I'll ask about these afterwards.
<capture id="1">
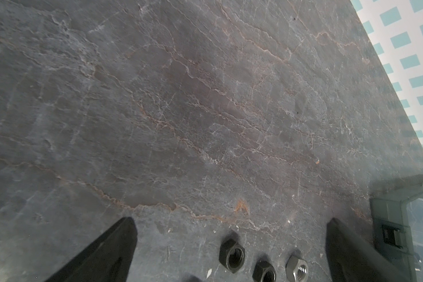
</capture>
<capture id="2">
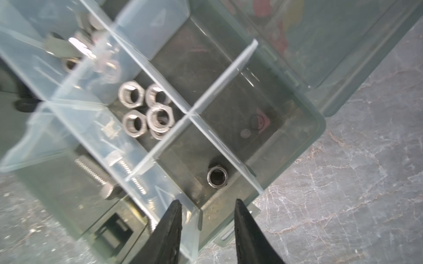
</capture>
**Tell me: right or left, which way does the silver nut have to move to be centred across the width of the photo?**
Right.

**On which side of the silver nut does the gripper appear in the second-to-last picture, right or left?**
Left.

